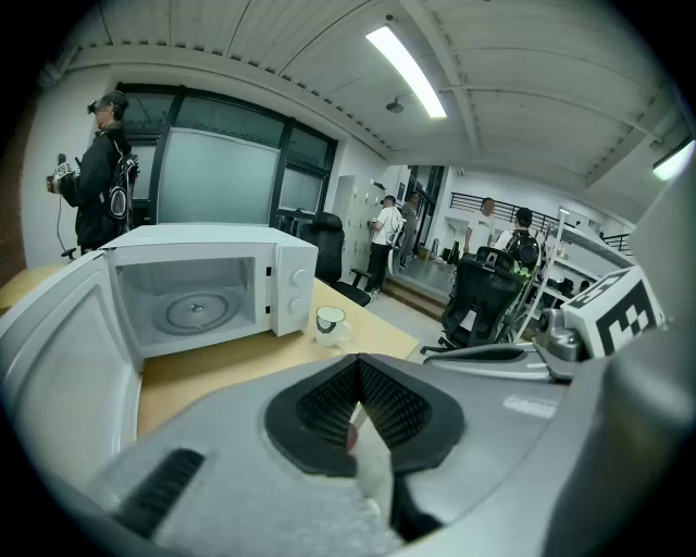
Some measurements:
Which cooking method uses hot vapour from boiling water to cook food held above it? Steaming
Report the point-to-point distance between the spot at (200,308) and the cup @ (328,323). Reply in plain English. Just about 0.34 metres.
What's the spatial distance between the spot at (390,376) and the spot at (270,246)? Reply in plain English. Just about 0.31 metres.
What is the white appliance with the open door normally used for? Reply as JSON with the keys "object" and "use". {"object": "microwave oven", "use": "heating or cooking food"}
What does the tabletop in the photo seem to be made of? The tabletop seems to be made of light-coloured wood or a wood-look laminate.
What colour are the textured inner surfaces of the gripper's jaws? Black
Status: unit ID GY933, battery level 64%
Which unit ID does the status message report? The status message reports the unit ID as GY933.
